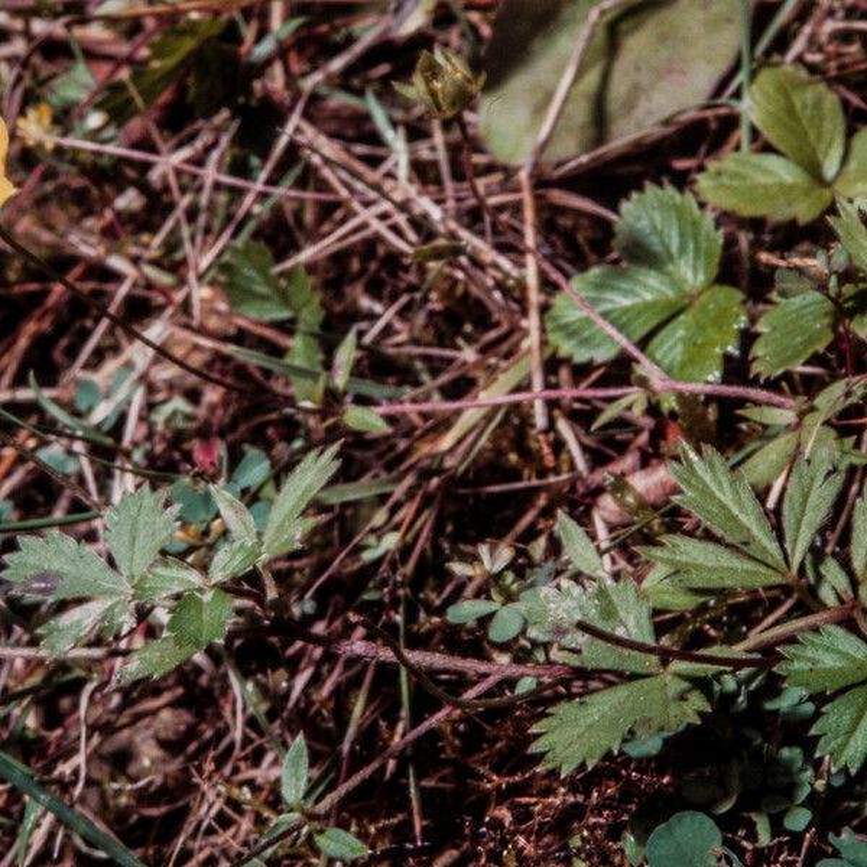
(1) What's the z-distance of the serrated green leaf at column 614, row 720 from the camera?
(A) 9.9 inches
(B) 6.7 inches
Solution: (B) 6.7 inches
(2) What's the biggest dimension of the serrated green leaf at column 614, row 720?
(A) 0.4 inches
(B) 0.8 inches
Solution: (B) 0.8 inches
